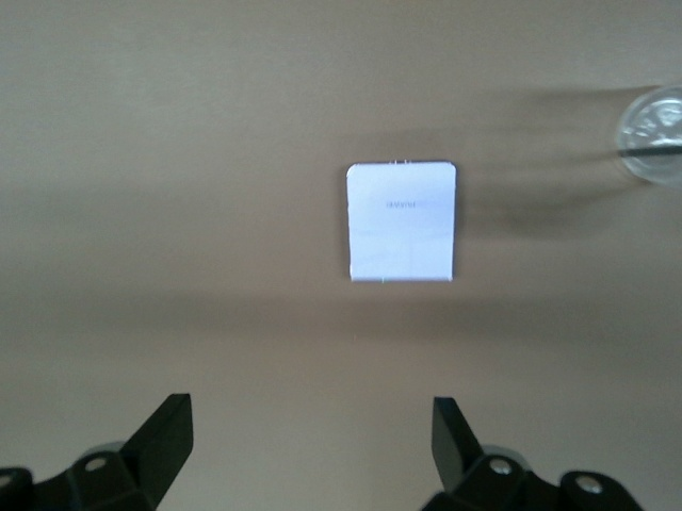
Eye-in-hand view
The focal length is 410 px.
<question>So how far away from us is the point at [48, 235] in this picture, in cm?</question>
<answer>33.4cm.</answer>
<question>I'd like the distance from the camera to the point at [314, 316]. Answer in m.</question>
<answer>0.334m.</answer>
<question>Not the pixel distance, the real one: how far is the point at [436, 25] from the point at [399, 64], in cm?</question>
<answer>3.3cm.</answer>
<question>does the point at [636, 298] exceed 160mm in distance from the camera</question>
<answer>Yes.</answer>
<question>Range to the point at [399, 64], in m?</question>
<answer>0.275m.</answer>
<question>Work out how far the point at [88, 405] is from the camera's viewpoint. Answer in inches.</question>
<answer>15.0in.</answer>
